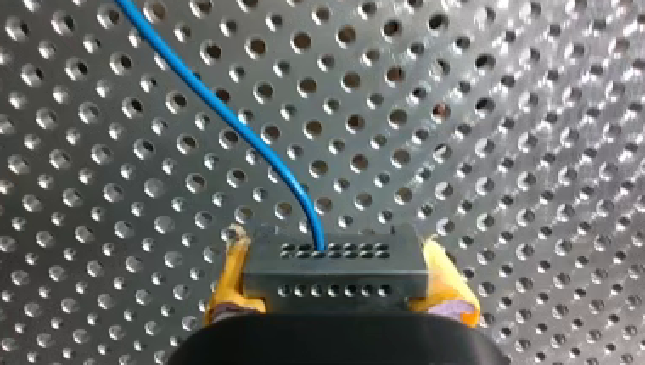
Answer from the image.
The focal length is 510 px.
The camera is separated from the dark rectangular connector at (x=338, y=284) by 12 centimetres.
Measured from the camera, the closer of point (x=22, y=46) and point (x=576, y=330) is point (x=22, y=46).
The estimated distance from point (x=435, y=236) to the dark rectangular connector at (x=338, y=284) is 15 centimetres.
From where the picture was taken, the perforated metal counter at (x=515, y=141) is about 24 centimetres away.
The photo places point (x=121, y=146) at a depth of 24 centimetres.
